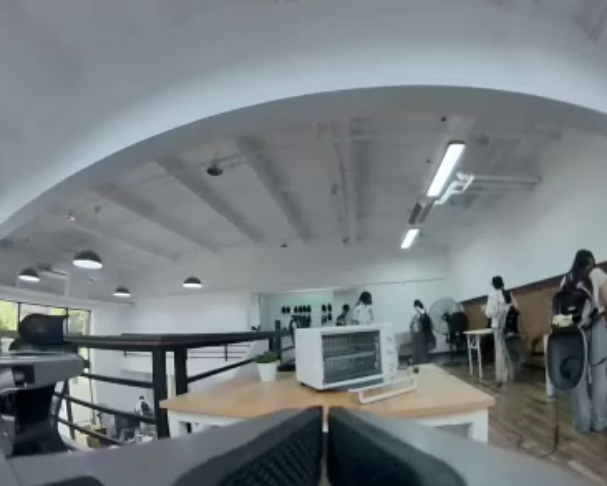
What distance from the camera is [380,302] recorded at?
5.080 metres

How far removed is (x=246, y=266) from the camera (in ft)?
19.412

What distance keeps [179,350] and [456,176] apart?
3781 millimetres

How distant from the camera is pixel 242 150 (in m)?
3.607

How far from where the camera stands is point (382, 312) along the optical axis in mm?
5004

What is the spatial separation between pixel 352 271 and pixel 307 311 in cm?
134.1

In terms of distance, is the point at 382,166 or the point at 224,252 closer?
the point at 382,166

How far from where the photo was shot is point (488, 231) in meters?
4.361

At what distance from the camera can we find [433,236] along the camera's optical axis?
5.345 metres

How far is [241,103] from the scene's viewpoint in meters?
1.321

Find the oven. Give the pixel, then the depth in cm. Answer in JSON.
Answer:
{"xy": [344, 355], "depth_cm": 100.4}

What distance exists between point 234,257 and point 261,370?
5045 millimetres

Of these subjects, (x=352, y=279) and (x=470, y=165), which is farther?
(x=352, y=279)

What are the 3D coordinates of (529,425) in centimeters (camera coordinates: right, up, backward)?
(191.6, -149.4, -124.3)

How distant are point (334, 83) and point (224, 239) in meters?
5.596

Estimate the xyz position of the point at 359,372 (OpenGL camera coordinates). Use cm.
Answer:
(24.8, -58.8, -101.6)

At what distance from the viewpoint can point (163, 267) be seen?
6.302m

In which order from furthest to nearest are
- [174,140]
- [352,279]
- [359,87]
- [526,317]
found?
[352,279], [526,317], [174,140], [359,87]
